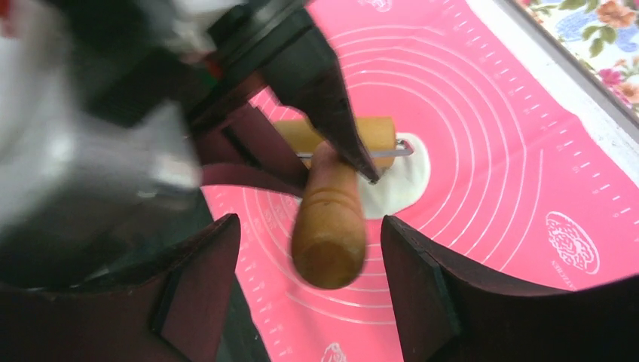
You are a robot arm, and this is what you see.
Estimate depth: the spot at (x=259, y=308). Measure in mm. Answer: 283 millimetres
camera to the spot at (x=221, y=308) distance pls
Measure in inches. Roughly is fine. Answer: 5 inches
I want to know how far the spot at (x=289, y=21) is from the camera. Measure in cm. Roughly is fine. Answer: 9 centimetres
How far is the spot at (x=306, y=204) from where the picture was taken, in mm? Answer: 129 millimetres
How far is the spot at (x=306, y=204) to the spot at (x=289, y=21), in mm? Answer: 66 millimetres
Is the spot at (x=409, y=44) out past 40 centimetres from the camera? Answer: No
